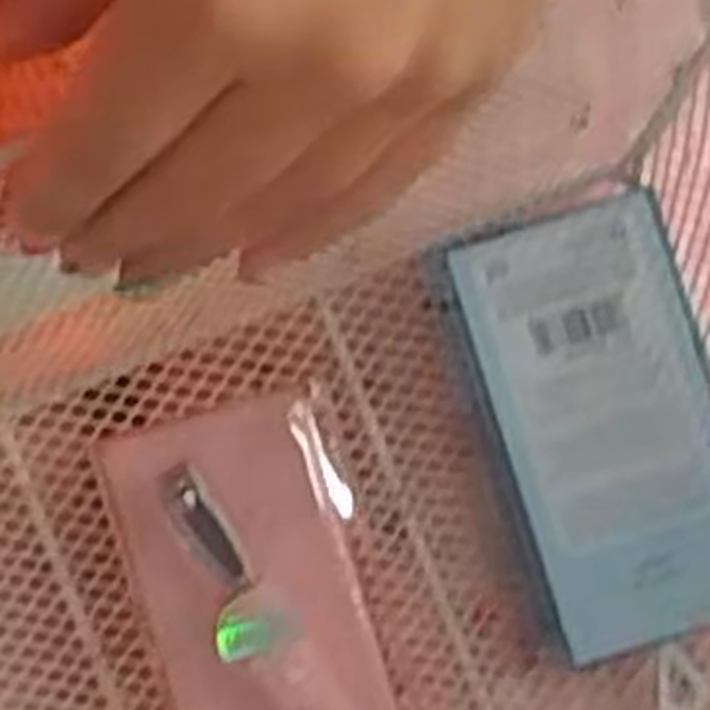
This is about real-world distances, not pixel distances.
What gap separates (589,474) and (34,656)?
0.167 meters

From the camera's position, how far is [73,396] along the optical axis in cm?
40.5

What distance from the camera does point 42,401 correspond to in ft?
1.325

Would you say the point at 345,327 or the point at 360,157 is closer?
the point at 360,157

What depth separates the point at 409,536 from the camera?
0.409m

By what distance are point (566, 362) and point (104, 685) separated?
16.0 cm

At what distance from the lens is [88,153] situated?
22.9cm

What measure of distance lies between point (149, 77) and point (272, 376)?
20.4 centimetres

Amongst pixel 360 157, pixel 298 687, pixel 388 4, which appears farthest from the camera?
pixel 298 687

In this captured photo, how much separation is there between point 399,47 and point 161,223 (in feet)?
0.213

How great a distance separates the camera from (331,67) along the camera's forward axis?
0.204 meters

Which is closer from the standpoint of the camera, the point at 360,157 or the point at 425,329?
the point at 360,157

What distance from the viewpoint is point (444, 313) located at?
1.351 ft

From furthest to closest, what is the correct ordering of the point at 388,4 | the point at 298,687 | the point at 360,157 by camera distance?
the point at 298,687, the point at 360,157, the point at 388,4

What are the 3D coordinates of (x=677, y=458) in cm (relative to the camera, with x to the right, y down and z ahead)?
(8.8, 2.8, 38.9)

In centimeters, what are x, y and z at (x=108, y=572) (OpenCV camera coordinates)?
(-7.0, 6.2, 40.6)

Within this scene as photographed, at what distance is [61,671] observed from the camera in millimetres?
407

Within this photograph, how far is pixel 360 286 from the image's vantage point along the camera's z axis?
0.411 m

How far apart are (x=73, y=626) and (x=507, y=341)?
0.148 m

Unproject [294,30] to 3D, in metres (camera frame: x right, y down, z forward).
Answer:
(-0.008, -0.045, 0.200)

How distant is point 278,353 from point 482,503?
0.073 metres

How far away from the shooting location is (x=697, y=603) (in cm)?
38.6

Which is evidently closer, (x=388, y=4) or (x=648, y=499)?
(x=388, y=4)
